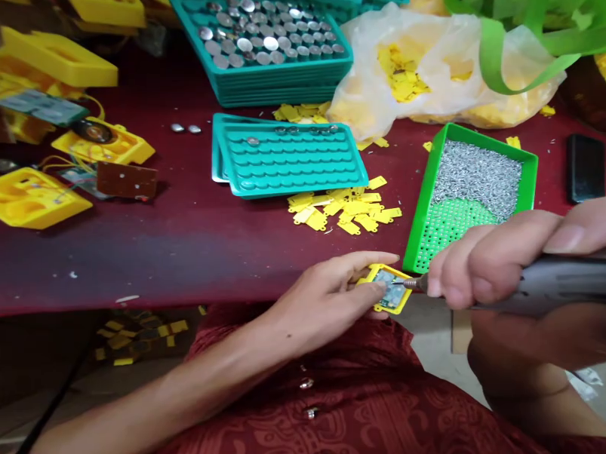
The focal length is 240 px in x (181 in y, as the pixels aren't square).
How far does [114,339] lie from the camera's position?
0.895 m

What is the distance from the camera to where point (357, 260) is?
18.7 centimetres

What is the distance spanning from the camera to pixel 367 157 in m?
0.291

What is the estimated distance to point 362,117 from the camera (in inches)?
10.70

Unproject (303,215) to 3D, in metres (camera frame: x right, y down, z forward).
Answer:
(0.003, -0.015, 0.265)

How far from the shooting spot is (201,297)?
24.7cm

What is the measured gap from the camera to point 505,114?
0.290 meters

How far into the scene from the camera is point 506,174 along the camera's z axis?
0.924 feet

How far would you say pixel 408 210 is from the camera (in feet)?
0.904

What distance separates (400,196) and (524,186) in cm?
18.0

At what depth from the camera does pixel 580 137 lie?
1.021 feet

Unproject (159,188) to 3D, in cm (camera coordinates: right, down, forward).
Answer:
(-12.5, -4.5, 26.7)

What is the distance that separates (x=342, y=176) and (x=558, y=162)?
37.9 cm

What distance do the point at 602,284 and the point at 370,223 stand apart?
0.712ft

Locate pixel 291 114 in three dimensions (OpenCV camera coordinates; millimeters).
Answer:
(-8, -163, 293)
